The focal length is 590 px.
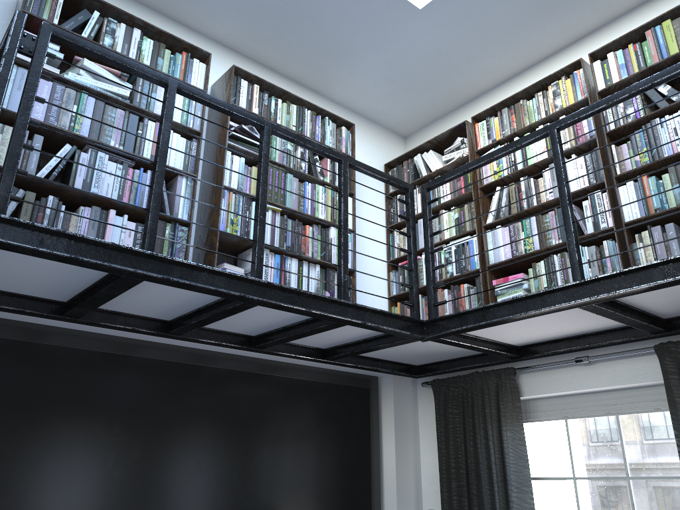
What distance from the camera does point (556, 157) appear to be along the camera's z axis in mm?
2850

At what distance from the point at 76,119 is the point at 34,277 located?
2.88ft

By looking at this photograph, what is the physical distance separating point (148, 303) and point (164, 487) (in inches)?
39.9

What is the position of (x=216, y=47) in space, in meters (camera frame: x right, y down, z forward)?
(-0.86, -1.28, 4.09)

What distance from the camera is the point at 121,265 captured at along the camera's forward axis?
7.24 feet

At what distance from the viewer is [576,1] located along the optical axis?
12.3 feet

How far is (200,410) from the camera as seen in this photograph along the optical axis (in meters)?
3.33

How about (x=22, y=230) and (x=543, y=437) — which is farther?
(x=543, y=437)

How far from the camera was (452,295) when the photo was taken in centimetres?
399

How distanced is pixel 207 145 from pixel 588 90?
2366 mm

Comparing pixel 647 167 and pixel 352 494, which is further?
pixel 352 494

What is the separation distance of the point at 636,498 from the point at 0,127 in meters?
3.73

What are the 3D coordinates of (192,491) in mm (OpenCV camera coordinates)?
(-795, 1397, 3166)

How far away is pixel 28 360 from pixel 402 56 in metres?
3.05

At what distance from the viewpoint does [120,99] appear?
124 inches

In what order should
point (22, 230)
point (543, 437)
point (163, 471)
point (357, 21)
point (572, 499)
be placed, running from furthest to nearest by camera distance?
point (357, 21) > point (543, 437) > point (572, 499) > point (163, 471) > point (22, 230)

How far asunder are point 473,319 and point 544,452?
1267 mm

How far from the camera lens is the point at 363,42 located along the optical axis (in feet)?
13.4

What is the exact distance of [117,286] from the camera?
7.89 feet

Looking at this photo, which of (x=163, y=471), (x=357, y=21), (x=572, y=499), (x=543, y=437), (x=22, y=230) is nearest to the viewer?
(x=22, y=230)

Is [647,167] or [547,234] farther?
[547,234]

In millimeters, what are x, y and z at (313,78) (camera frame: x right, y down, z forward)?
(-204, -1159, 4465)

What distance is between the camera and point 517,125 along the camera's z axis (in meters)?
3.95
